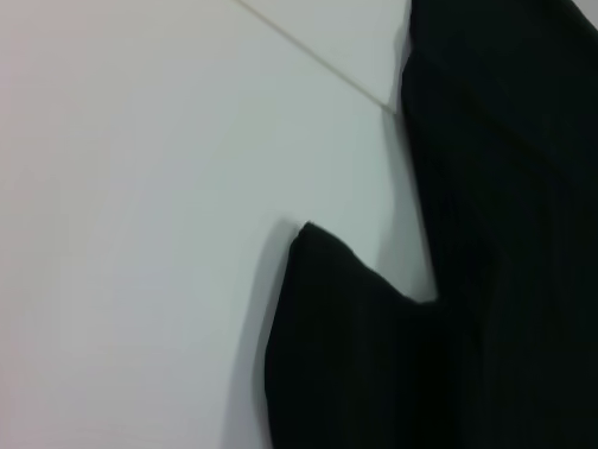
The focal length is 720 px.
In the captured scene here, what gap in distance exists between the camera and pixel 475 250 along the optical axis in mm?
322

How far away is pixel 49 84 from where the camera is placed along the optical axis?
22.9cm

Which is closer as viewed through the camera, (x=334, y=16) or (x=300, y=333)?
(x=300, y=333)

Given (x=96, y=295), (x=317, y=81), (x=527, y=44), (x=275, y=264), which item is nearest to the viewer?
(x=96, y=295)

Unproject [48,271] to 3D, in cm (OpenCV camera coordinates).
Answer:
(-6.7, 1.3, 19.5)

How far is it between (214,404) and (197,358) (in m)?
0.014

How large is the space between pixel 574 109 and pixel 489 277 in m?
0.227

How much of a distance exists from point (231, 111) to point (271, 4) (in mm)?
81

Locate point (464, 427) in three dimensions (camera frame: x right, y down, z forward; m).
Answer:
(0.058, 0.071, 0.252)

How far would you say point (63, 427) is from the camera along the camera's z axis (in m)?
0.175

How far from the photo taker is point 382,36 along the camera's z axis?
38.4 cm

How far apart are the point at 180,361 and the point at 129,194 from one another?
5.6 centimetres

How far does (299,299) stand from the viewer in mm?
243

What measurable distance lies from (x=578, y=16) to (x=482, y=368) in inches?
15.53

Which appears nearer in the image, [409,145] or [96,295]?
[96,295]

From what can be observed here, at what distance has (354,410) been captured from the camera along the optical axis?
22.9 cm

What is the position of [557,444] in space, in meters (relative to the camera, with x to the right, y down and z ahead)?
(0.103, 0.088, 0.287)

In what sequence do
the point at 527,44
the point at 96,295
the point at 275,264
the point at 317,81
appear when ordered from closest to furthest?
the point at 96,295
the point at 275,264
the point at 317,81
the point at 527,44

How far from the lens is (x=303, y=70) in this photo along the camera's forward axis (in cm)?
32.2

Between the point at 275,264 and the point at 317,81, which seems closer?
the point at 275,264

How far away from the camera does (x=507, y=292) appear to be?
1.047ft

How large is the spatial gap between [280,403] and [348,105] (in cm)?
15.8

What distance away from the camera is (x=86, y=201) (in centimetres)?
21.4
